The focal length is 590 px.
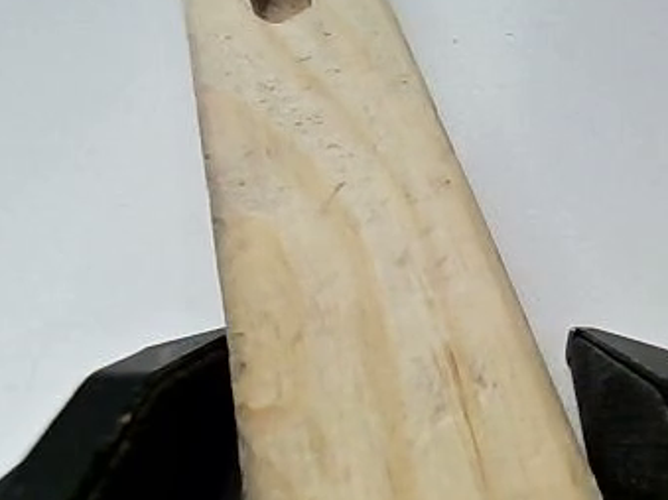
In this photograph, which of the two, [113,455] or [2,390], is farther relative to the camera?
[2,390]

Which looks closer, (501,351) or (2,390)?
(501,351)

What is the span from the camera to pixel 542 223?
0.368ft

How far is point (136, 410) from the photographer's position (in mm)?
71

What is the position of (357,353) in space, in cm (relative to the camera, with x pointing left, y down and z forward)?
(-0.3, 1.3, 7.3)

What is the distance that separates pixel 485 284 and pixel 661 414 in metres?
0.026

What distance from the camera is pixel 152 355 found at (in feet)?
0.269

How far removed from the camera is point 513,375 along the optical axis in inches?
2.71

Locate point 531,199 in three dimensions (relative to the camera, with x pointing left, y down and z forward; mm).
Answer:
(-39, -10, 115)

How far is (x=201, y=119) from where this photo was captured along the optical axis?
0.099 m

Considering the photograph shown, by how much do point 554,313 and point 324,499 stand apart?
59 millimetres

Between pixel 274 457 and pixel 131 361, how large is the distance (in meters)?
0.025

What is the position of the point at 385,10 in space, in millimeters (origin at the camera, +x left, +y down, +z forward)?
(-9, -41, 105)

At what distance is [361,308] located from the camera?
0.077m

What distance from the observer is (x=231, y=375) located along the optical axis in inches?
3.12

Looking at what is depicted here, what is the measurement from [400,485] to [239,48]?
0.075 metres

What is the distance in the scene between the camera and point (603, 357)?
79 mm

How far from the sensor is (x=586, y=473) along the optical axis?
63 millimetres

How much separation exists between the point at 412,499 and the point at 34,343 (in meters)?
0.079

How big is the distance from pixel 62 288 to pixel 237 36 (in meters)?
0.056

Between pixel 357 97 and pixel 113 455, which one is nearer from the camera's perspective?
pixel 113 455
